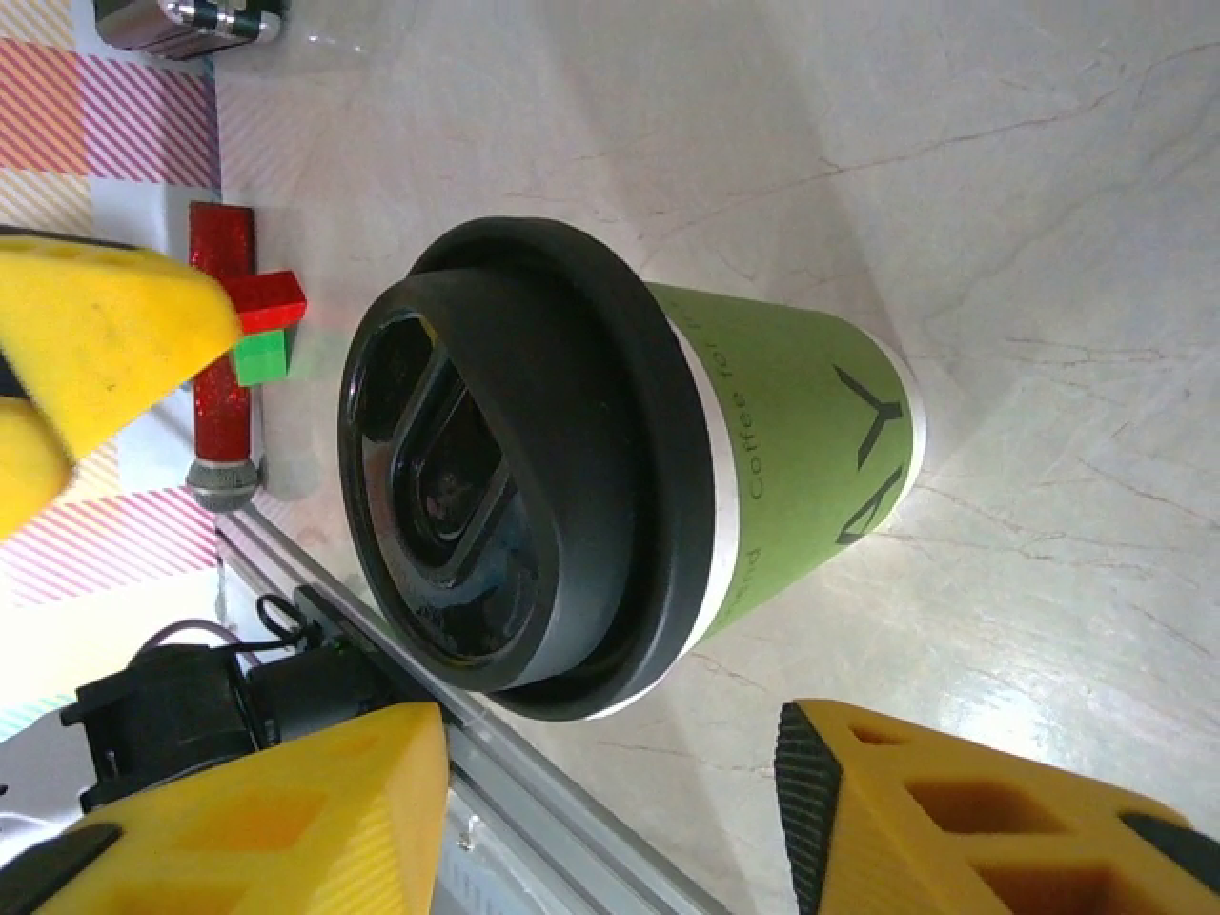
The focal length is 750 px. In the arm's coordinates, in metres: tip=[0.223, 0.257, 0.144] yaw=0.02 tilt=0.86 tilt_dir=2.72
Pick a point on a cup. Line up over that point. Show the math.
Cup: pixel (780, 475)
Spot straight below the gripper: (1007, 550)
Error right in the picture ≈ -0.004 m
Error up in the picture ≈ 0.028 m
Picture right, in the arm's axes = (cos(yaw), sin(yaw)) = (cos(0.02), sin(0.02)) = (1.000, 0.020)
Picture up, in the arm's axes = (-sin(yaw), cos(yaw)) = (-0.020, 1.000)
Move = error right × picture right + error up × picture up = -0.004 × (1.000, 0.020) + 0.028 × (-0.020, 1.000) = (-0.005, 0.028) m
Goal = tip + move = (0.223, 0.257) + (-0.005, 0.028) = (0.218, 0.285) m
Distance to move = √((-0.005)² + 0.028²) = 0.028 m
Already lined up (within 0.02 m)? 0.028 ≥ 0.02, so no
